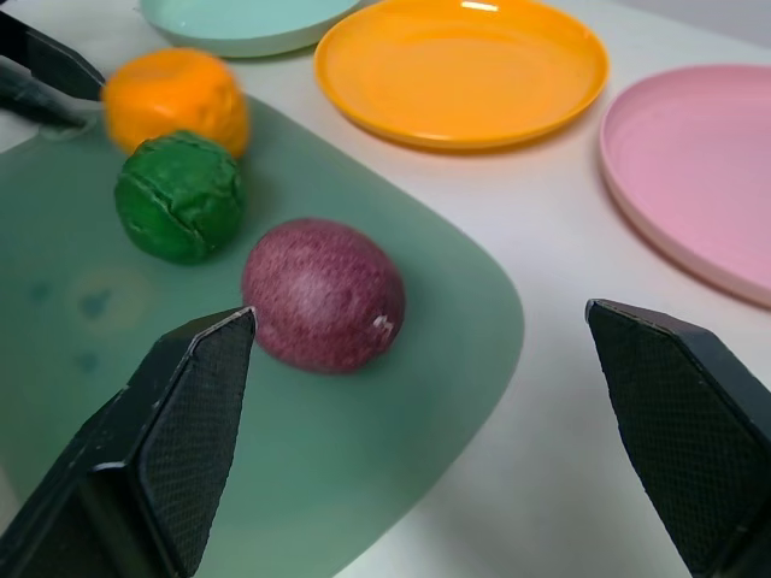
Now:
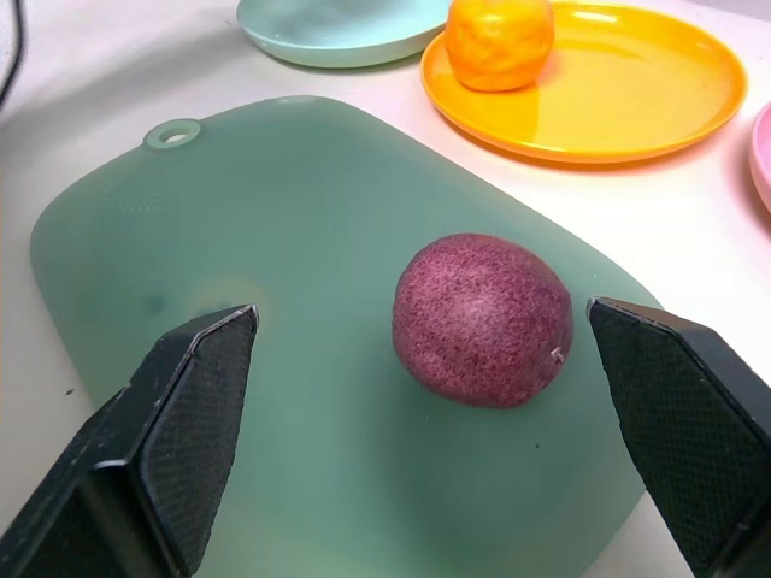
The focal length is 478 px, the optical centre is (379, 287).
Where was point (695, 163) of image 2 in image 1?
[559, 145]
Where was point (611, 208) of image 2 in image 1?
[477, 190]
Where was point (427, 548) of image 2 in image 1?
[266, 500]
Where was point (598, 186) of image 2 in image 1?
[468, 168]
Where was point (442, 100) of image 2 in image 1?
[333, 89]
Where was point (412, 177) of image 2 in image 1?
[296, 165]
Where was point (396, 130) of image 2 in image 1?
[288, 119]
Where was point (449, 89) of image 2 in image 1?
[342, 78]
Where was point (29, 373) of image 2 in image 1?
out of view
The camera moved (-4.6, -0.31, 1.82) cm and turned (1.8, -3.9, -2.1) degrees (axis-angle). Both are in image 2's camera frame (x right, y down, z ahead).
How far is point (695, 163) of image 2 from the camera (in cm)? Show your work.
Same point in image 1: (559, 145)
Lens distortion: small
With the camera's turn undone = (559, 145) rotated by (-1.8, 3.9, 2.1) degrees = (600, 165)
Shift in x = 600 − 695 = -95 px
Pixels from centre = 600 − 379 = 221 px
Depth = (focal length × move right − pixels from centre × move ahead) / shift = (478 × (-4.6) − 221 × 1.82) / (-95) = (-2198.8 − 402.22) / (-95) = -2601.02 / (-95) = 27.4 cm
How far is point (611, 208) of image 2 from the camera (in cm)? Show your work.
Same point in image 1: (477, 190)
Lens distortion: small
With the camera's turn undone = (477, 190) rotated by (-1.8, 3.9, 2.1) degrees = (514, 208)
Shift in x = 514 − 611 = -97 px
Pixels from centre = 514 − 379 = 135 px
Depth = (focal length × move right − pixels from centre × move ahead) / shift = (478 × (-4.6) − 135 × 1.82) / (-97) = (-2198.8 − 245.7) / (-97) = -2444.5 / (-97) = 25.2 cm
